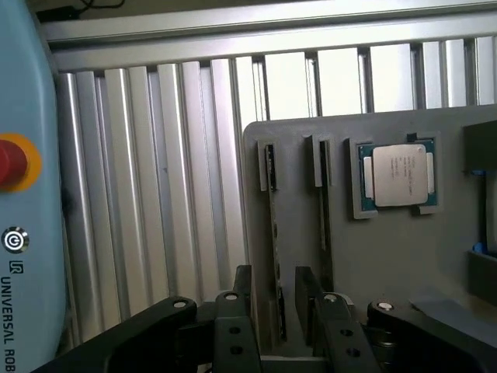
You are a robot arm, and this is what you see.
### Judging by the image, how wide do you think the processor chip is? Use a full sentence.
To fit around the processor chip, the fingers should spread 0.038 m.

### Let me know the depth of the processor chip. Use a full sentence.
The depth of the processor chip is 0.212 m.

### distance from camera to the red button? Use a full sentence.
In this image, the depth of the red button is roughly 0.179 m.

### distance the processor chip @ (401,182) and the red button @ (12,157)
Use a full sentence.
As the crow flies, the processor chip @ (401,182) to the red button @ (12,157) is 0.248 m.

